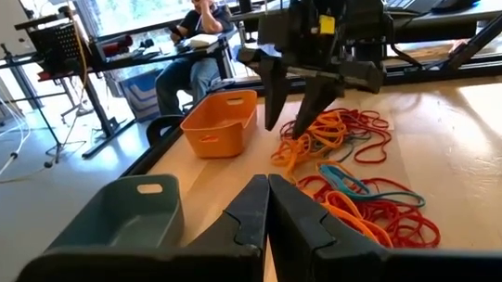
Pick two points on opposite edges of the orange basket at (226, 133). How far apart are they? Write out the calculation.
True size ≈ 12.6 cm
Edges: (181, 126), (256, 122)
Size in pixels = √((256 - 181)² + (126 - 122)²) = 75 px
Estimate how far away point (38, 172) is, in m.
2.536
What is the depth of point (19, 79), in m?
3.454
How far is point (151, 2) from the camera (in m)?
3.309
